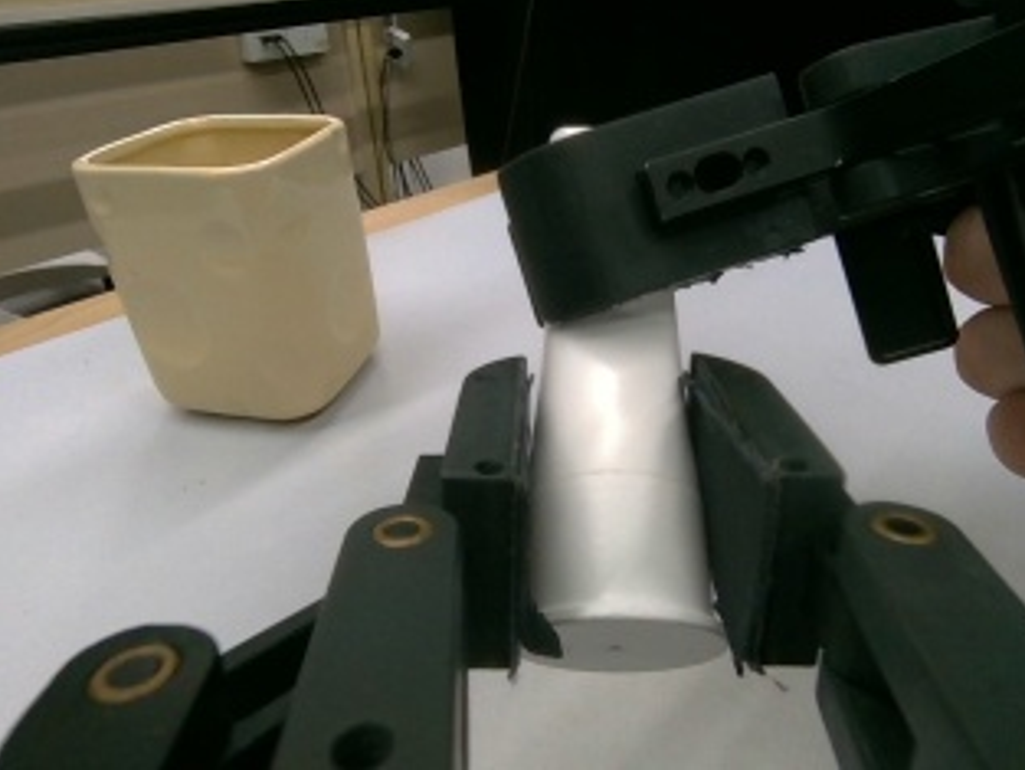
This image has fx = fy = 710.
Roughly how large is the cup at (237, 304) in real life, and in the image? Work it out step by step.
Actual size: about 13.5 cm
Opposite edges: (203, 116), (258, 419)
Apparent size = sqrt((258 - 203)^2 + (419 - 116)^2) = 308 px
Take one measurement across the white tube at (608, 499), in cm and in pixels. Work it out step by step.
Actual size: about 4.3 cm
Opposite edges: (583, 321), (633, 671)
Apparent size = sqrt((633 - 583)^2 + (671 - 321)^2) = 354 px
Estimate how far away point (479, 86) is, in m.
1.51
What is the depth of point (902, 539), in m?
0.06
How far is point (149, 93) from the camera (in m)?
1.28
